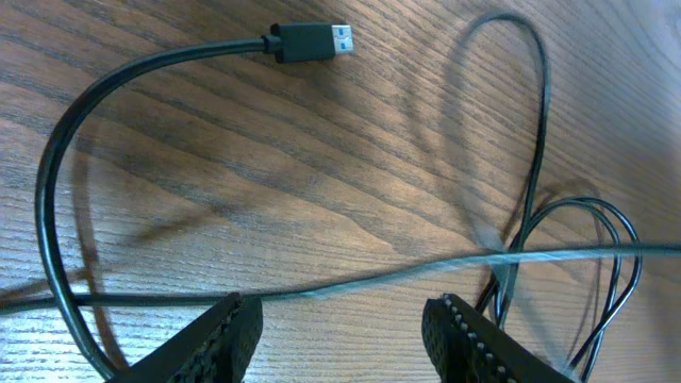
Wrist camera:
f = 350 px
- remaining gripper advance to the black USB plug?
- About 8.7 centimeters, forward only.
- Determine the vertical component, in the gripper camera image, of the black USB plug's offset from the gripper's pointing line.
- Around 6.5 centimeters up, I think.
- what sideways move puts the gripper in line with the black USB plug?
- Roughly 1.7 centimeters to the left.
